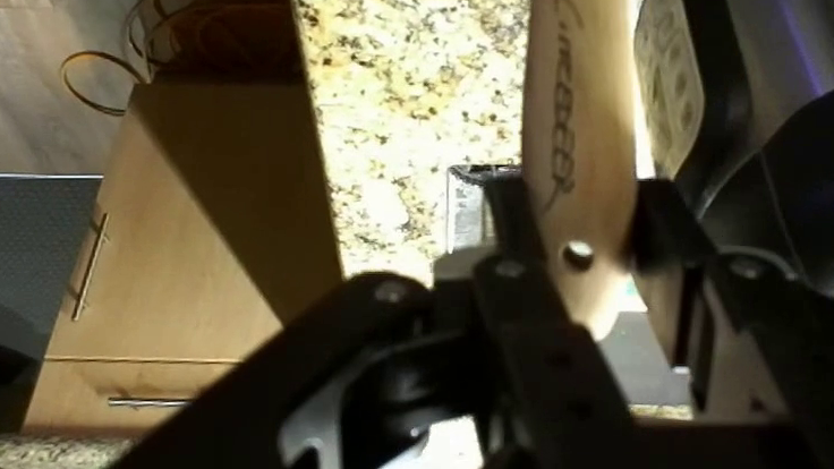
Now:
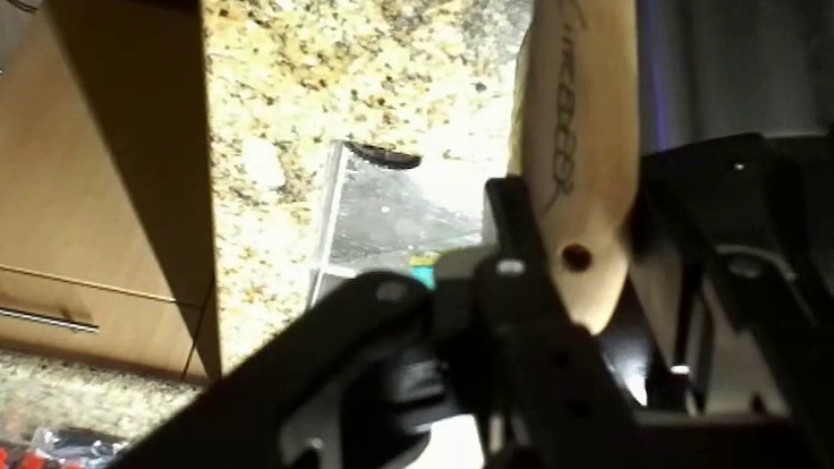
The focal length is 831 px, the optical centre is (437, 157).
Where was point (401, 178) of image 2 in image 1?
hidden
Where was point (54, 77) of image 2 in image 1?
[153, 170]
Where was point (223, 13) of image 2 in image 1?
[327, 61]
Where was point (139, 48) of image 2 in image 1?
[225, 126]
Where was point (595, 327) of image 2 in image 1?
moved
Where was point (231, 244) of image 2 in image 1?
hidden
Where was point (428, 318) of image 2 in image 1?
on the gripper
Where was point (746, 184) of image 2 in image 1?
out of view
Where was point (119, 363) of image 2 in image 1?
hidden
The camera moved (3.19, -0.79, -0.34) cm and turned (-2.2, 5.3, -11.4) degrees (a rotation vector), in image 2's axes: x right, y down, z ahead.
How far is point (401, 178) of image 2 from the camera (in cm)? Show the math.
Same point in image 1: hidden, so can't triangulate
Depth ≈ 85.4 cm
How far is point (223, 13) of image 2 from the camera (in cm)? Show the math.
Same point in image 1: (327, 61)
Lens distortion: small
Without the rotation = (327, 61) rotated by (2.2, -5.3, 11.4) degrees = (272, -1)
Shift in x = 272 − 223 = 49 px
Pixels from centre = 272 − 437 = -165 px
Depth = (focal length × move right − pixels from centre × move ahead) / shift = (831 × 3.19 − (-165) × (-0.34)) / 49 = (2650.89 − 56.1) / 49 = 2594.79 / 49 = 53.0 cm
